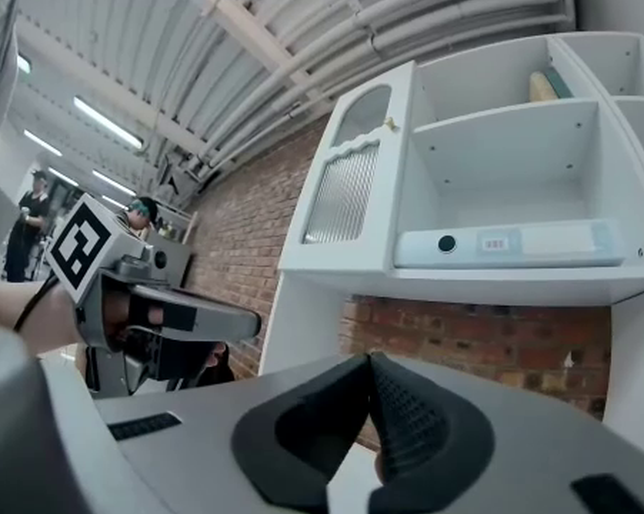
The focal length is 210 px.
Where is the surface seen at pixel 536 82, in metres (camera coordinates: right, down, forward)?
(0.506, -0.439, 0.265)

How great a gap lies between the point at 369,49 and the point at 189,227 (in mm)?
3116

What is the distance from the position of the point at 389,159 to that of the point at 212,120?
3039 millimetres

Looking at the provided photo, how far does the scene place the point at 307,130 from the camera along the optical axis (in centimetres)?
163.6

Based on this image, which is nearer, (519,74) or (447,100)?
(519,74)

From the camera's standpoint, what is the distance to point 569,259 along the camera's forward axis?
0.510 ft

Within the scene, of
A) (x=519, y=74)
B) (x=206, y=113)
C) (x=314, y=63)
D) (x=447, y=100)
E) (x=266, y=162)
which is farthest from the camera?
(x=206, y=113)

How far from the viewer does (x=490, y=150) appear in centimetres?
34.4

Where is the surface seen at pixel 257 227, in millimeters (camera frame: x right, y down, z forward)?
(-468, -207, 1563)

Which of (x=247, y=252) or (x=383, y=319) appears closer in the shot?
(x=383, y=319)

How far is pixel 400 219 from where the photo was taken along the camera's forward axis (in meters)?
0.379

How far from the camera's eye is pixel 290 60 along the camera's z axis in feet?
3.734

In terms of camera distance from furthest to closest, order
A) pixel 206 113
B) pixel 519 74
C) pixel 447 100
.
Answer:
1. pixel 206 113
2. pixel 447 100
3. pixel 519 74

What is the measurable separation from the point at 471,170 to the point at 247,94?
245.0cm

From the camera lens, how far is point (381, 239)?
0.356m

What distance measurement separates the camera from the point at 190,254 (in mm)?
2745

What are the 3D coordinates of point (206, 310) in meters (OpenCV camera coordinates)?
(-0.088, 0.041, 0.159)

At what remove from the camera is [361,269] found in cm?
36.8

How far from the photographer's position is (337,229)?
17.85 inches

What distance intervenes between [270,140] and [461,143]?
2108mm

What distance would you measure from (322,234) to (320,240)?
15mm

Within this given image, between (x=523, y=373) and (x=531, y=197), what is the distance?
17.26 inches
